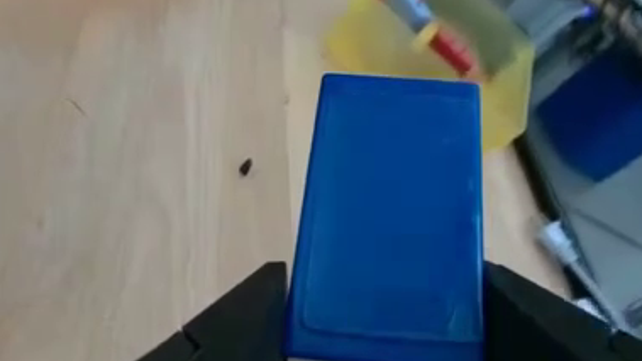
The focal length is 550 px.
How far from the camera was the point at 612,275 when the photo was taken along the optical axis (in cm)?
275.3

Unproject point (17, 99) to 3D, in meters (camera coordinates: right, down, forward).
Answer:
(-0.146, -0.039, 0.263)

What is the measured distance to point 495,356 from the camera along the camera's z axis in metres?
0.088

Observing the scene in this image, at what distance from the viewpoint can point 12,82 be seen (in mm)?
267

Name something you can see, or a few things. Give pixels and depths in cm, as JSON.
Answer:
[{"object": "blue block", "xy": [388, 226], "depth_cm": 10.0}]

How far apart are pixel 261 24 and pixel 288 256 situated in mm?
211

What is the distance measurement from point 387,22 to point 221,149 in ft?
0.641

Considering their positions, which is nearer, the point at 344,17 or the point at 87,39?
the point at 87,39

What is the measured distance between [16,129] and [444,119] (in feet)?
0.717

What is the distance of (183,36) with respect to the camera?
0.368 m

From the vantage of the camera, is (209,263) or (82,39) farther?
(82,39)

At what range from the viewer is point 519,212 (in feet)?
1.695

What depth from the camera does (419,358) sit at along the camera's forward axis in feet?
0.296

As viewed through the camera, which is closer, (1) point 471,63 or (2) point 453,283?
(2) point 453,283

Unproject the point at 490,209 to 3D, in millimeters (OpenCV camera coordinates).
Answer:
(151, 26, 489)

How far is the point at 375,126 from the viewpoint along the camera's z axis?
11.2 centimetres

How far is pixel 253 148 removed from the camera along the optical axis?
34.5 cm

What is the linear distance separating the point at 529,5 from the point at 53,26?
3704 mm
